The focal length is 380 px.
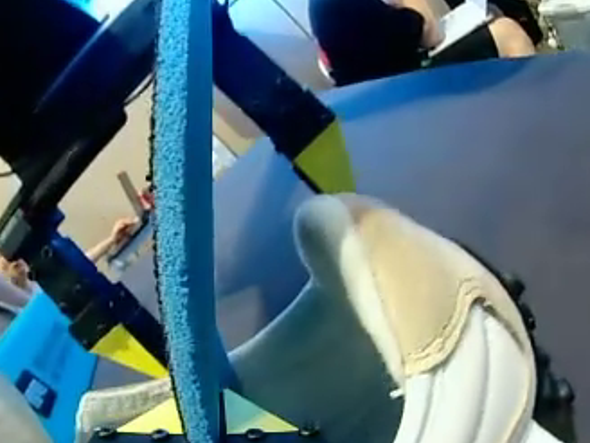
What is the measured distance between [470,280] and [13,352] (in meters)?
0.49

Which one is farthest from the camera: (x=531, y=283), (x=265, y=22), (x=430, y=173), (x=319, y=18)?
(x=265, y=22)

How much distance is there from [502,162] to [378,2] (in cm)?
102.5

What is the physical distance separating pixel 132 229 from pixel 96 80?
170.1cm

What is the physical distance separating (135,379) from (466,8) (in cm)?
145.6

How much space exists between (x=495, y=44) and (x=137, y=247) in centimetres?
159.5

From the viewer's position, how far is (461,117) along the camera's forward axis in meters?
0.33

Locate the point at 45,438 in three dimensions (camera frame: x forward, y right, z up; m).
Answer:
(0.098, -0.086, -0.079)

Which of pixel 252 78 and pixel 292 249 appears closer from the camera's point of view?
pixel 252 78

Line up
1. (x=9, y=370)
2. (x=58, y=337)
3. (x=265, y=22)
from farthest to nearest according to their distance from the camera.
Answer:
(x=265, y=22) → (x=58, y=337) → (x=9, y=370)

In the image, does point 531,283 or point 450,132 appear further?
point 450,132

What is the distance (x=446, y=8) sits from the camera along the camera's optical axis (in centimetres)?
209.6

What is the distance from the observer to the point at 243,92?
0.12 m

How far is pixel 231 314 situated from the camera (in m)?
0.35

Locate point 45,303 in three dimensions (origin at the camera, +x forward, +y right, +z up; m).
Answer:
(0.498, -0.389, -0.129)

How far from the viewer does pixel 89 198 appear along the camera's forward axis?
2123 mm

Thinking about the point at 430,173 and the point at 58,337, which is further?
the point at 58,337

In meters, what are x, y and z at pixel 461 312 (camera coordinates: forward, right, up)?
(0.070, 0.034, -0.017)

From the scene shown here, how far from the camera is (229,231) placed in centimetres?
54.6

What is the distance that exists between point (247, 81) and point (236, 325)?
0.834 feet

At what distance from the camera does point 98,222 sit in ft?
7.13

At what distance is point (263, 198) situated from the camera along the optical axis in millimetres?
551

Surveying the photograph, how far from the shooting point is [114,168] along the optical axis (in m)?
2.08
